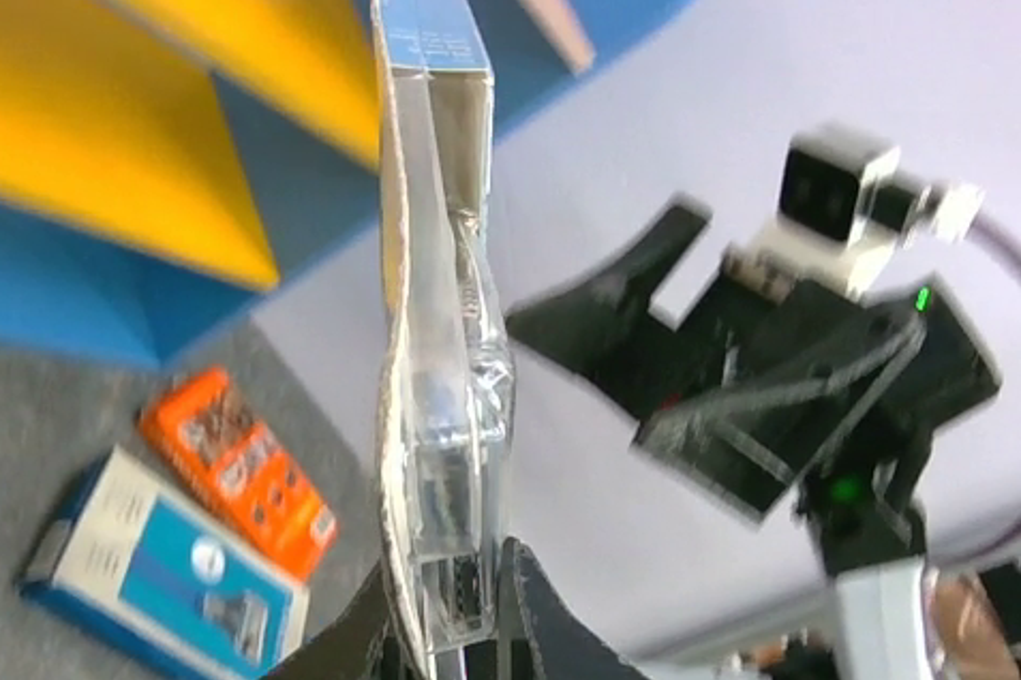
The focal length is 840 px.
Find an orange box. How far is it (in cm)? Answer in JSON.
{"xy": [202, 426], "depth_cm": 64.9}
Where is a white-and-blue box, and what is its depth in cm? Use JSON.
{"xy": [135, 565], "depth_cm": 52.9}
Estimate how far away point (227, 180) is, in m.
0.61
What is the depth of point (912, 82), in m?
0.67
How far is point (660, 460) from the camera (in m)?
0.31
